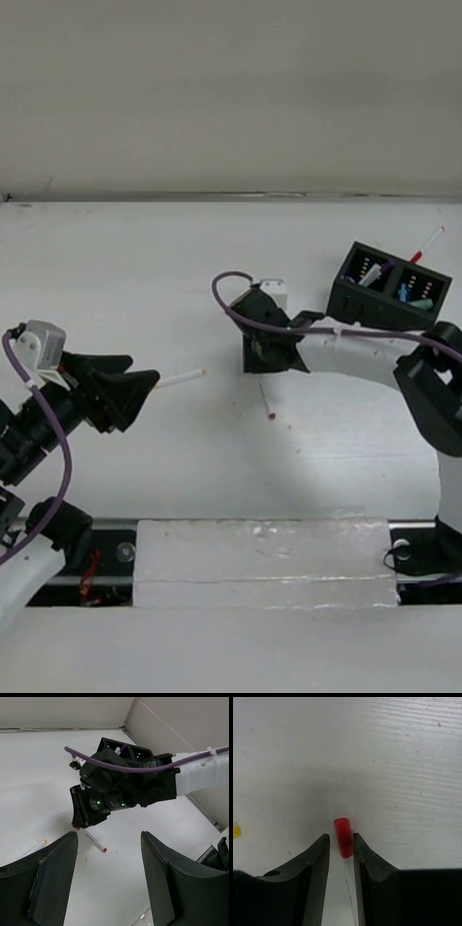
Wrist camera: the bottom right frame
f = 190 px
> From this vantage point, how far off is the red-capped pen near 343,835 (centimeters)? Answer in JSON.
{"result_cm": 15.2}
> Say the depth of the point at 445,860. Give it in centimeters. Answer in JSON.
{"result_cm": 15.2}
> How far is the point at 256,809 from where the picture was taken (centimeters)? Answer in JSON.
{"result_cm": 16.0}
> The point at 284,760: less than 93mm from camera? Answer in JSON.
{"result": false}
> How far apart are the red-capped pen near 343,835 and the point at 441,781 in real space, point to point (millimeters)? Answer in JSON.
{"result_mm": 84}
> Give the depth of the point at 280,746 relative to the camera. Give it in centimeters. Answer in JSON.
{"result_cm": 14.3}
